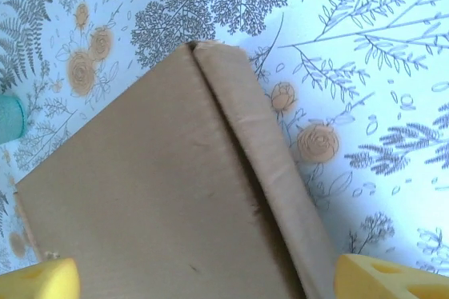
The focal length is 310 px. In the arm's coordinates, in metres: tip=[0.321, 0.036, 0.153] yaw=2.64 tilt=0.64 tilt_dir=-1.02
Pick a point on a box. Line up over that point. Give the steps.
Box: pixel (178, 205)
Where the gripper would land: (289, 204)
Error right in the image ≈ -0.063 m
Error up in the image ≈ -0.008 m
Image right, in the arm's axes = (cos(yaw), sin(yaw)) = (cos(2.64), sin(2.64)) = (-0.877, 0.481)
Image up, in the arm's axes = (-sin(yaw), cos(yaw)) = (-0.481, -0.877)
Move = error right × image right + error up × image up = -0.063 × (-0.877, 0.481) + (-0.008) × (-0.481, -0.877) = (0.059, -0.023) m
Goal = tip + move = (0.321, 0.036) + (0.059, -0.023) = (0.380, 0.013) m
Length of the move = √(0.059² + (-0.023)²) = 0.063 m
Lined up to begin with (within 0.02 m)? 0.063 ≥ 0.02, so no
